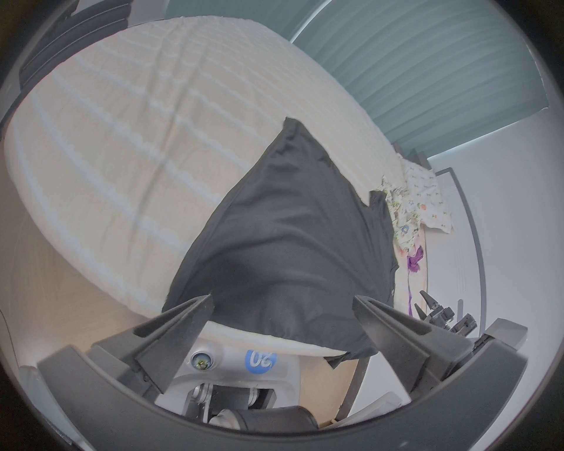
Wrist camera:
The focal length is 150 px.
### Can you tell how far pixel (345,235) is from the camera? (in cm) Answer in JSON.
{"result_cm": 33.1}

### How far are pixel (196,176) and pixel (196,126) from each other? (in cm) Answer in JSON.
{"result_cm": 9.5}

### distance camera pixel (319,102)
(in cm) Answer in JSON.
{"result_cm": 46.8}

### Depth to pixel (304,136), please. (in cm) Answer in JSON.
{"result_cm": 32.7}

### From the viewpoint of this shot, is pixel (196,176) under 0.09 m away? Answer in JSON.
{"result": false}

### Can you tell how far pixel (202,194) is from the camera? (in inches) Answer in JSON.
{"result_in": 7.4}

